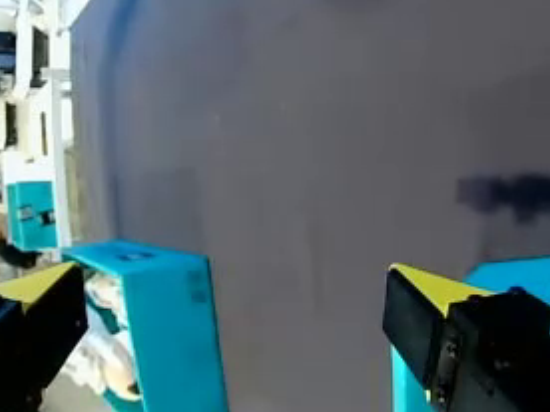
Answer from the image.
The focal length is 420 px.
Measured from the camera, the farther of point x=293, y=325 and point x=349, y=140 is point x=293, y=325.
Of point x=266, y=275 and point x=0, y=42, the one with the larger depth is point x=0, y=42.
Seen from the camera, point x=260, y=100 lies at a depth of 496 mm.
The distance from point x=266, y=275 to point x=349, y=140 is 213 mm.
